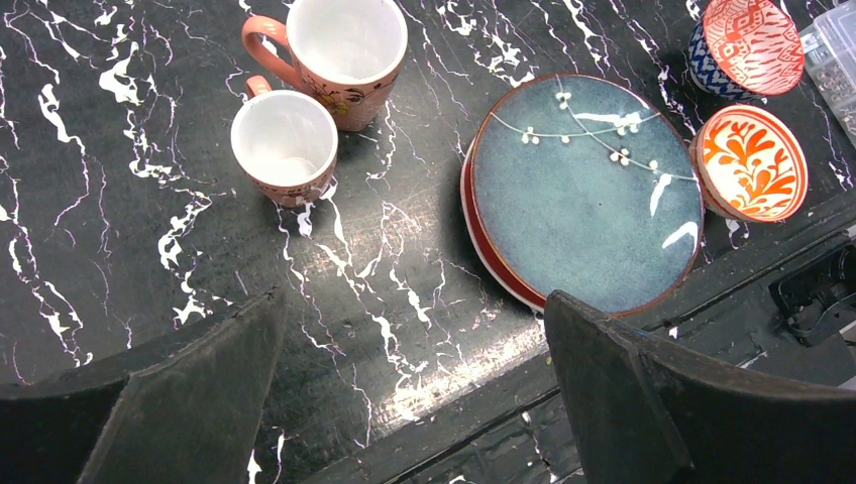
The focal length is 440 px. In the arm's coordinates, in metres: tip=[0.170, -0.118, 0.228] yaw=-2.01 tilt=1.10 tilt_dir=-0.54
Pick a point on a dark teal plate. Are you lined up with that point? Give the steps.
Dark teal plate: at (586, 182)
Spot straight below the gripper: (364, 323)
Error right in the image ≈ 0.187 m
Error up in the image ≈ 0.123 m
Image right, in the arm's axes = (cos(yaw), sin(yaw)) = (cos(-2.01), sin(-2.01)) = (-0.425, -0.905)
Image up, in the arm's axes = (-sin(yaw), cos(yaw)) = (0.905, -0.425)
Move = error right · image right + error up · image up = 0.187 · (-0.425, -0.905) + 0.123 · (0.905, -0.425) = (0.032, -0.222) m
Target = tip + move = (0.170, -0.118) + (0.032, -0.222) = (0.202, -0.340) m
Length of the move = √(0.032² + (-0.222)²) = 0.224 m
Lined up (within 0.02 m)? 0.224 ≥ 0.02, so no
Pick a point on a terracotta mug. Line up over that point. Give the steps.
Terracotta mug: at (343, 35)
Spot straight below the gripper: (364, 323)
Error right in the image ≈ -0.028 m
Error up in the image ≈ 0.191 m
Image right, in the arm's axes = (cos(yaw), sin(yaw)) = (cos(-2.01), sin(-2.01)) = (-0.425, -0.905)
Image up, in the arm's axes = (-sin(yaw), cos(yaw)) = (0.905, -0.425)
Move = error right · image right + error up · image up = -0.028 · (-0.425, -0.905) + 0.191 · (0.905, -0.425) = (0.185, -0.056) m
Target = tip + move = (0.170, -0.118) + (0.185, -0.056) = (0.355, -0.174) m
Length of the move = √(0.185² + (-0.056)²) = 0.193 m
Lined up already (within 0.02 m)? 0.193 ≥ 0.02, so no
